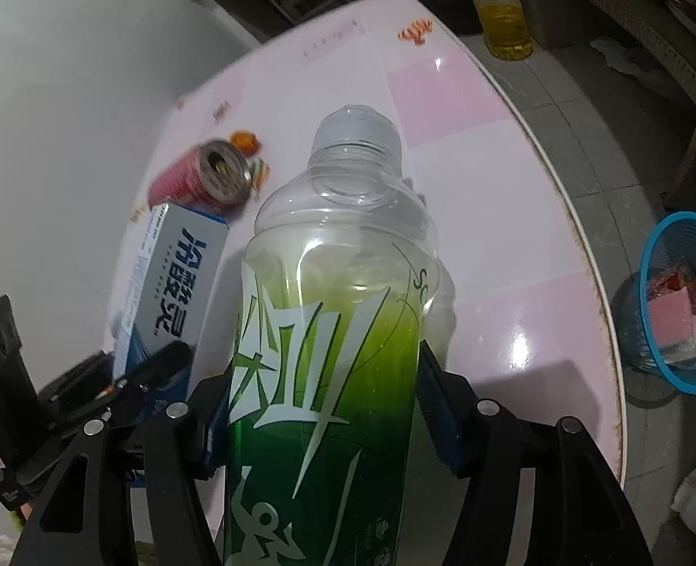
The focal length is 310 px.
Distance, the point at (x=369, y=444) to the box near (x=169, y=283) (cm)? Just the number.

14.6

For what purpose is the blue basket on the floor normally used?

Holding rubbish or other items

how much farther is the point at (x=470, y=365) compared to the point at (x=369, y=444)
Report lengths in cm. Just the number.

5.2

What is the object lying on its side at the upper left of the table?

A red drink can

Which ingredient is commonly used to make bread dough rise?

Yeast

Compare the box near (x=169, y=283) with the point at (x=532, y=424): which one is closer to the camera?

point at (x=532, y=424)

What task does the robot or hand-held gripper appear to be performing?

Grasping a plastic bottle

